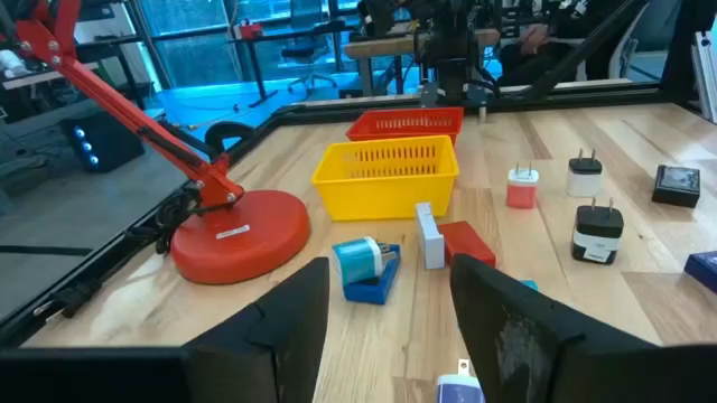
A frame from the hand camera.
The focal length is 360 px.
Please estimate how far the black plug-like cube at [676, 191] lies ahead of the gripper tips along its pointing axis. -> The fingertips would draw even with the black plug-like cube at [676, 191] after a forward move of 240 millimeters.
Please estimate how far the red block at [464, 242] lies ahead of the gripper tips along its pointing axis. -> The fingertips would draw even with the red block at [464, 242] after a forward move of 200 millimeters.
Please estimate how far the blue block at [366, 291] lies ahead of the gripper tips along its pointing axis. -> The fingertips would draw even with the blue block at [366, 291] after a forward move of 155 millimeters.
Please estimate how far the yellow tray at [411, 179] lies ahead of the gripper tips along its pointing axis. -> The fingertips would draw even with the yellow tray at [411, 179] after a forward move of 247 millimeters.
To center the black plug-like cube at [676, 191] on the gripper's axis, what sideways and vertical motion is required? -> In the end effector's frame, pointing the fingers straight at the black plug-like cube at [676, 191] calls for a shift of 298 millimeters right and 53 millimeters down.
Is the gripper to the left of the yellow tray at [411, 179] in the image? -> Yes
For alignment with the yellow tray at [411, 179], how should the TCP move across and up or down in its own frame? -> The sideways and vertical offset from the gripper's axis to the yellow tray at [411, 179] is 39 millimeters right and 43 millimeters down.
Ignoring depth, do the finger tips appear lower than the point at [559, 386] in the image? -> No.
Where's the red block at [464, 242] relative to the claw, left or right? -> The side of the gripper that the red block at [464, 242] is on is the right.
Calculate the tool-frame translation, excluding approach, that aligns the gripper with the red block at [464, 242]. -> The alignment correction needed for the red block at [464, 242] in gripper coordinates is 82 millimeters right and 88 millimeters down.
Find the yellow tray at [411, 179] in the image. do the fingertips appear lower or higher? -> In the image, the fingertips appear lower than the yellow tray at [411, 179].
